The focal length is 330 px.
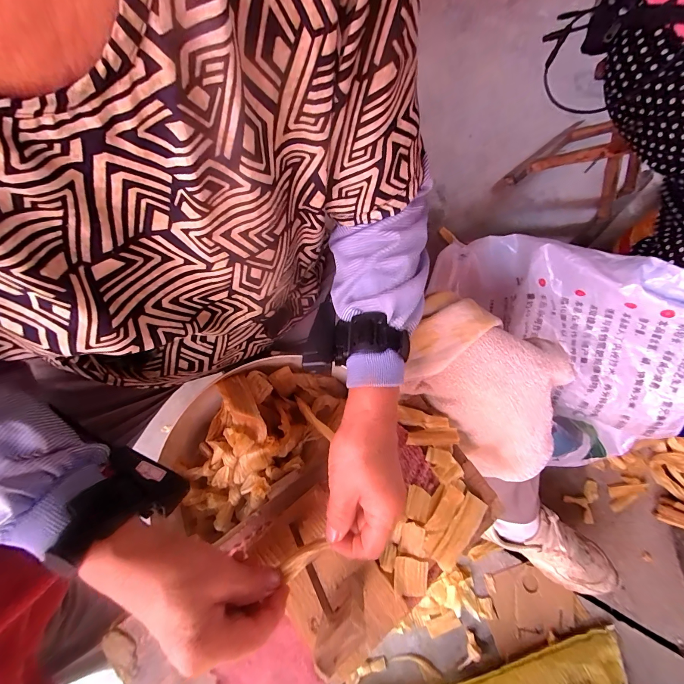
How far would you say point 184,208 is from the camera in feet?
0.669

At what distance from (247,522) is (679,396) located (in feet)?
2.387

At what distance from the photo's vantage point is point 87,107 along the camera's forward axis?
0.144 m

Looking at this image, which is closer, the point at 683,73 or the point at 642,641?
the point at 683,73

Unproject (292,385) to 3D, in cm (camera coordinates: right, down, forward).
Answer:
(-6.7, 5.9, 44.2)

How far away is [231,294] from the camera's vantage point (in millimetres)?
287

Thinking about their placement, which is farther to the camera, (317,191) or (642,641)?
(642,641)

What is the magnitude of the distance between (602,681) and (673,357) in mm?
531

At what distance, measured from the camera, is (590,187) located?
801mm

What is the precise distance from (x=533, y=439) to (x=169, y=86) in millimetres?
448

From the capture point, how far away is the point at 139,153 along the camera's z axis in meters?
0.170

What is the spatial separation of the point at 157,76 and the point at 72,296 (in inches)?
5.18

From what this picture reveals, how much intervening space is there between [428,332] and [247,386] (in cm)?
22.4

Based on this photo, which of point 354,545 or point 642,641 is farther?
point 642,641

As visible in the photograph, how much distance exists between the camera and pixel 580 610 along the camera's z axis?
1.966ft

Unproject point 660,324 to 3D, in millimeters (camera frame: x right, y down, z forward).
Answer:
(505, -28, 515)

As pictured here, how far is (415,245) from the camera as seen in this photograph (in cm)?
29.6

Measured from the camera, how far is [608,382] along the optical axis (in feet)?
1.975

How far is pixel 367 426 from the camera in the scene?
0.865ft

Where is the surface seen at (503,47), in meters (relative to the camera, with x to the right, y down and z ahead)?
(0.516, -0.939, 1.038)

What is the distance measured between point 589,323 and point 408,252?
502 mm

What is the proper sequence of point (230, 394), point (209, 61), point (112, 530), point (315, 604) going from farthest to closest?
point (230, 394)
point (315, 604)
point (112, 530)
point (209, 61)

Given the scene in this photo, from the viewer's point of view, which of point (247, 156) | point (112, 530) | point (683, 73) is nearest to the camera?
point (247, 156)
